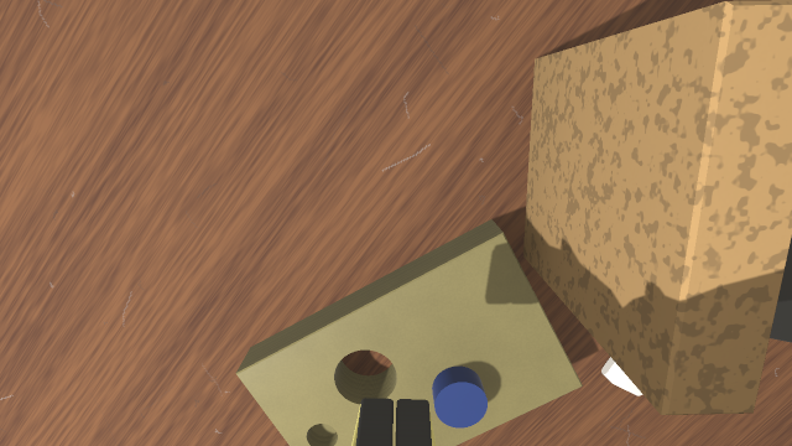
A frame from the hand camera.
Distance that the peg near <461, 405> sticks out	1.0 cm
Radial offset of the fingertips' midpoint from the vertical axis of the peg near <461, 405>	3.9 cm
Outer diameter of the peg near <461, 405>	1.9 cm
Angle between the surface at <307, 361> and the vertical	90 deg
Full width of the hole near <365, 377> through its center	2.4 cm
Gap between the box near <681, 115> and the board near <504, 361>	0.4 cm
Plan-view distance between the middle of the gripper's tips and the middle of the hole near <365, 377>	2.8 cm
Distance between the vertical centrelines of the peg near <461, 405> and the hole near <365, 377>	3.5 cm
